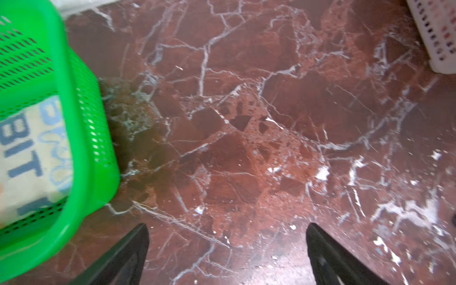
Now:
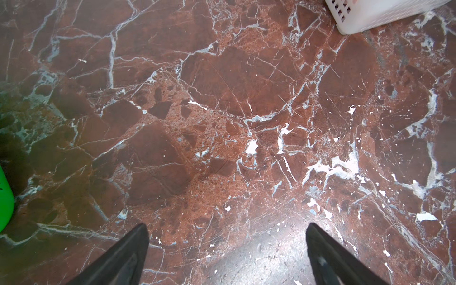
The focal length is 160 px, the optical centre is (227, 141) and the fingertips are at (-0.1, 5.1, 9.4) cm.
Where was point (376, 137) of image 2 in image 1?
out of view
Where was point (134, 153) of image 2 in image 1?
[214, 157]
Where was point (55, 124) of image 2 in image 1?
[153, 120]
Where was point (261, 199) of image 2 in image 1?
[326, 225]
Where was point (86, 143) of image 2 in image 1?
[176, 141]
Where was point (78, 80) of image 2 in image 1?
[174, 85]
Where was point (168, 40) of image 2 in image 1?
[253, 58]
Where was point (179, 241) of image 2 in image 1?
[245, 245]
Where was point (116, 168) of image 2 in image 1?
[197, 168]
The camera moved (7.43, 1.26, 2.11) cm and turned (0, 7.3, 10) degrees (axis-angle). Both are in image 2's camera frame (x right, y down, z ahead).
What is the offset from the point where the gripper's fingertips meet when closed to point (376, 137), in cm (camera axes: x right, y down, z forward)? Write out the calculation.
In image 1: out of view, so can't triangulate
Depth ≈ 22.7 cm
Right of the camera = (x − centre x) × depth / focal length = (376 − 227) × 22.7 / 160 = 21.1 cm
Down from the camera = (y − centre y) × depth / focal length = (137 − 141) × 22.7 / 160 = -0.6 cm
Offset = (right, down, depth) − fingertips = (21.1, -0.6, 22.7) − (-0.1, 5.1, 9.4) = (21.2, -5.7, 13.3) cm
Between the fingers? no
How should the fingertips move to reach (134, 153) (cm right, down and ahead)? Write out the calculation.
In image 1: (214, 157)
Lens distortion: small
Without the rotation = (214, 157) rotated by (0, -7.3, -10) degrees = (196, 161)
Shift in x = 196 − 134 = 62 px
Pixels from centre = 196 − 227 = -31 px
Depth = (focal length × move right − pixels from centre × move ahead) / shift = (160 × 7.43 − (-31) × 2.11) / 62 = (1188.8 − (-65.41)) / 62 = 1254.21 / 62 = 20.2 cm
Right of the camera ≈ -11.7 cm
Down from the camera ≈ 1.3 cm
Offset = (right, down, depth) − fingertips = (-11.7, 1.3, 20.2) − (-0.1, 5.1, 9.4) = (-11.6, -3.8, 10.8) cm
Between the fingers? no
